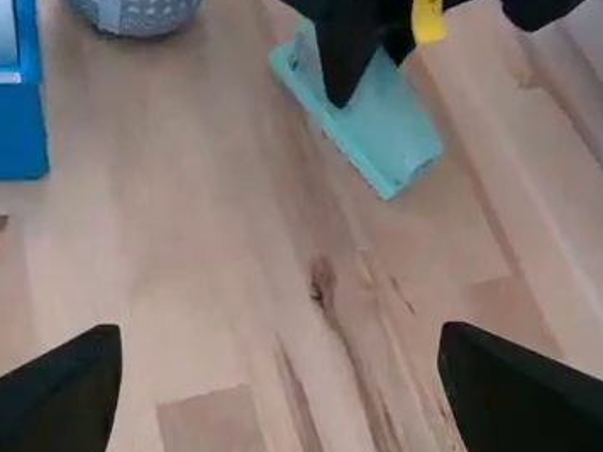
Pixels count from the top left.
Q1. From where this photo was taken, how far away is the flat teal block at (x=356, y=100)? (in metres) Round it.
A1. About 0.33 metres from the camera.

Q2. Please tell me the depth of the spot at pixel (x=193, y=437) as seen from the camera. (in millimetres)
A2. 230 millimetres from the camera.

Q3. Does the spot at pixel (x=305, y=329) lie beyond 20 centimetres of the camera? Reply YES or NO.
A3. YES

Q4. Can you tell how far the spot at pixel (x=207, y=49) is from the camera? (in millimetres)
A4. It's roughly 350 millimetres from the lens.

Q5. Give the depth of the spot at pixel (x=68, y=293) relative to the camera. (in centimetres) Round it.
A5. Somewhere near 24 centimetres.

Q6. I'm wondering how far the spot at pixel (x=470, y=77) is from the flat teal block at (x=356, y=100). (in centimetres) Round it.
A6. Straight line: 13 centimetres.

